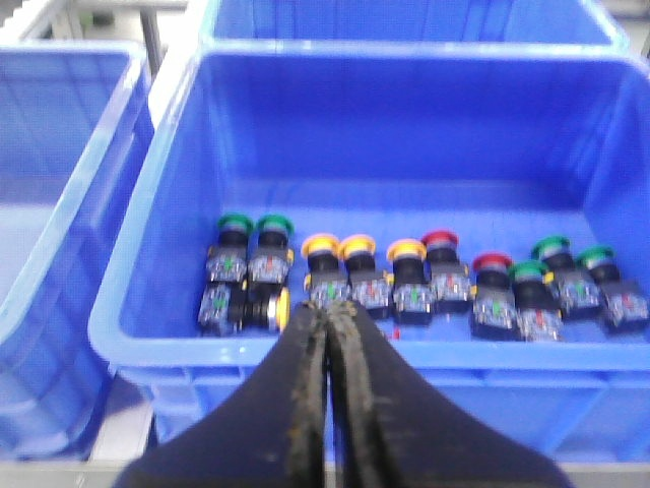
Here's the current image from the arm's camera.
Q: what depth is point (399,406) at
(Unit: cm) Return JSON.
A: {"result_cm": 7.2}
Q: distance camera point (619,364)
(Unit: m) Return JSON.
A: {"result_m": 0.256}
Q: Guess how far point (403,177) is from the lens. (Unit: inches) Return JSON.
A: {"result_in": 22.6}
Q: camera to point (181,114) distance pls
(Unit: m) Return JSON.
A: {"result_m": 0.395}
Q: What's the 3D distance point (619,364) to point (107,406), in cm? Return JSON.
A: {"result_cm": 34.6}
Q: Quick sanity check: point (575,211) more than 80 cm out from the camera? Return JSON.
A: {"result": false}
